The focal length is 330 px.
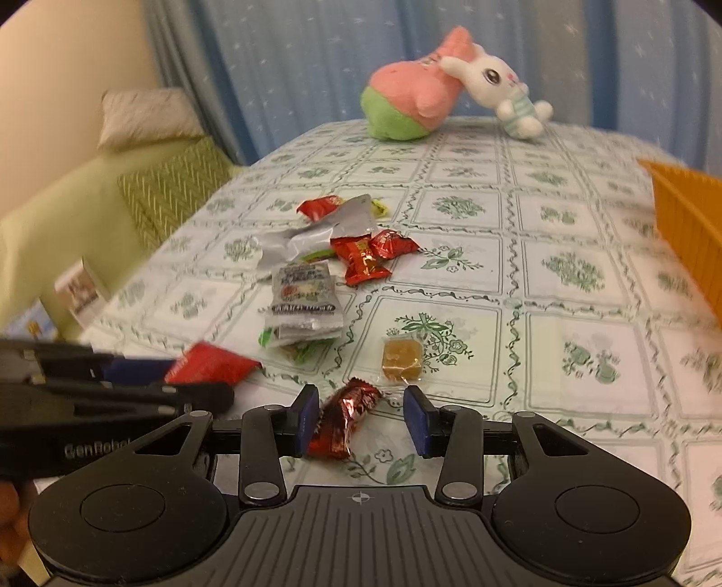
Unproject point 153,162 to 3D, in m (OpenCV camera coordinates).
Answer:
(-0.741, -0.539, 0.963)

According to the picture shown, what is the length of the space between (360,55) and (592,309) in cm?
89.0

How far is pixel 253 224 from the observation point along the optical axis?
13.79 inches

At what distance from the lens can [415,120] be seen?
0.43 m

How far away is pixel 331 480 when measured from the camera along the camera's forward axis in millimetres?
143

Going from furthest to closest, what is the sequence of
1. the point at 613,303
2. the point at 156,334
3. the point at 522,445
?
the point at 156,334
the point at 613,303
the point at 522,445

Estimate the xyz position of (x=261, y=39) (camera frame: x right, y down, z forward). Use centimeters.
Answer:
(-32.9, -92.1, 82.9)

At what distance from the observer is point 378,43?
0.68 meters

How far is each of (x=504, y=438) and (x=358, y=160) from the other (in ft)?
1.42

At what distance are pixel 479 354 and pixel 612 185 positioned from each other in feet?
1.03

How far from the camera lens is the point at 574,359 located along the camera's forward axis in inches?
6.40

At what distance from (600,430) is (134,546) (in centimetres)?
18.3

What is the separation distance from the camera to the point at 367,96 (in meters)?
0.45

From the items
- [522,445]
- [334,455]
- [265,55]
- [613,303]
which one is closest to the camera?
[522,445]

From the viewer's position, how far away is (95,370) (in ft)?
0.46

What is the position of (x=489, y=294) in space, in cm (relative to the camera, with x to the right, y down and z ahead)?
(8.6, -1.2, 21.3)

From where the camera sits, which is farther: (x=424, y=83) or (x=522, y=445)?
(x=424, y=83)

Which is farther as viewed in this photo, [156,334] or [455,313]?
[156,334]

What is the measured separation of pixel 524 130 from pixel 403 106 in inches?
7.39

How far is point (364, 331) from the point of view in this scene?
0.688ft

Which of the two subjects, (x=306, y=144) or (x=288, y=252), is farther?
(x=306, y=144)

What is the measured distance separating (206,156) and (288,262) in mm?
1076

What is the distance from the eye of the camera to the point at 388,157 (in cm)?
42.8
